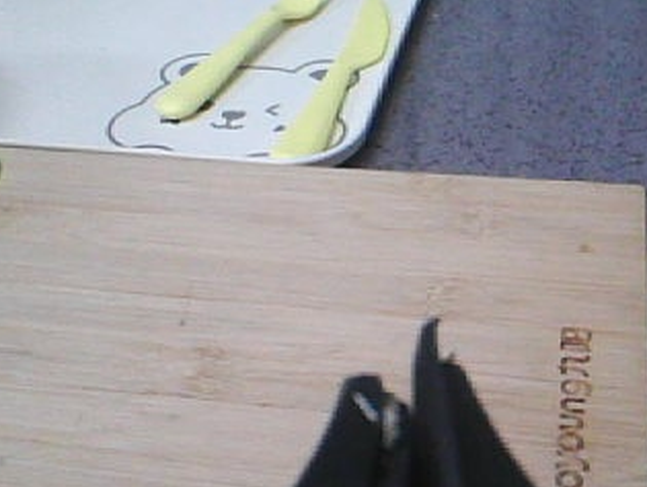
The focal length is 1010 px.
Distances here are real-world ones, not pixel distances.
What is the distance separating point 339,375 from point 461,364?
3.9 cm

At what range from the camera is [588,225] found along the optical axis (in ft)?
1.230

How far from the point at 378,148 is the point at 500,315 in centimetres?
13.5

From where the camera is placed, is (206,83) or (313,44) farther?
(313,44)

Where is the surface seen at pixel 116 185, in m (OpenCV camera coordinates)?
(-0.085, -0.024, 0.422)

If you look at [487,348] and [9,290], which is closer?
[487,348]

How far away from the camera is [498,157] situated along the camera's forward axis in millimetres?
443

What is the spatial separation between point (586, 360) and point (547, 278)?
4.1 cm

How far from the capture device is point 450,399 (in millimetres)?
103

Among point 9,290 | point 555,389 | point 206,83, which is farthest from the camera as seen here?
point 206,83

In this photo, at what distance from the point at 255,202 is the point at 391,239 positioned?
0.197 feet

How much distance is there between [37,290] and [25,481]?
8.6cm

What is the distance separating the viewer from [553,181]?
0.397 metres

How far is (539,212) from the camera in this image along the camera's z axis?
0.383 m

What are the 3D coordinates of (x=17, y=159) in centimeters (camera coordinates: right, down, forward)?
(-13.1, -3.7, 44.4)

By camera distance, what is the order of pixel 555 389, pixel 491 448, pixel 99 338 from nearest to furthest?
pixel 491 448
pixel 555 389
pixel 99 338

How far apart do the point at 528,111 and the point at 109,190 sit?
0.637 feet

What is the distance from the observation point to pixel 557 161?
0.436 metres

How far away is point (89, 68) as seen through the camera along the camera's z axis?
529mm

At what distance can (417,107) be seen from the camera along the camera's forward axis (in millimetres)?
480

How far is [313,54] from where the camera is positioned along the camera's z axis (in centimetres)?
52.1

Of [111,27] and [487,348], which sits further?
[111,27]

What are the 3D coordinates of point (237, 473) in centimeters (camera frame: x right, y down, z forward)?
(-2.5, 6.7, 30.4)
